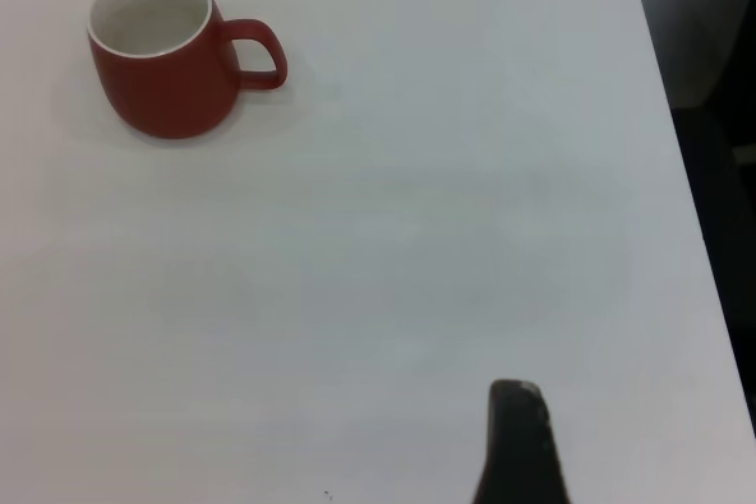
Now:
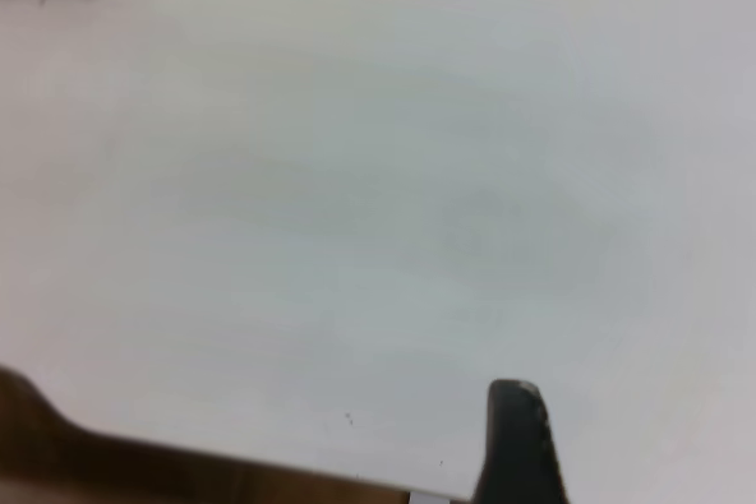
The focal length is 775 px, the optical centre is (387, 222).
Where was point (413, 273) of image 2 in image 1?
[363, 339]
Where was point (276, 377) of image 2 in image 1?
[246, 475]
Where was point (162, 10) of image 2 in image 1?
[69, 141]
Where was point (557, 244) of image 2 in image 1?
[496, 279]
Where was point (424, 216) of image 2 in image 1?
[363, 281]
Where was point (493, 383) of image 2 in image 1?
on the gripper
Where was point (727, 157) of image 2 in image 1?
[636, 163]
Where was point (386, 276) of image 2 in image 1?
[337, 348]
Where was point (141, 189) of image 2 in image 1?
[76, 318]
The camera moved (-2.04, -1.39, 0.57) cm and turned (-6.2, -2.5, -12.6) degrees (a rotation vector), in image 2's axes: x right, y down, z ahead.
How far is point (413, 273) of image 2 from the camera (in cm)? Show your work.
Match in image 1: (363, 339)
Lens distortion: small
Corrected for the turn = (363, 339) rotated by (6.2, 2.5, 12.6) degrees = (381, 251)
Shift in x = 381 - 413 = -32 px
Pixels from centre = 381 - 387 = -6 px
Depth = (focal length · move right - pixels from centre · move ahead) / shift = (775 · (-2.04) - (-6) · 0.57) / (-32) = (-1581 - (-3.42)) / (-32) = -1577.58 / (-32) = 49.3 cm
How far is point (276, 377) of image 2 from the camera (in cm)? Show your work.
Match in image 1: (246, 475)
Lens distortion: small
Corrected for the turn = (246, 475) rotated by (6.2, 2.5, 12.6) degrees = (243, 352)
Shift in x = 243 - 276 = -33 px
Pixels from centre = 243 - 387 = -144 px
Depth = (focal length · move right - pixels from centre · move ahead) / shift = (775 · (-2.04) - (-144) · 0.57) / (-33) = (-1581 - (-82.08)) / (-33) = -1498.92 / (-33) = 45.4 cm
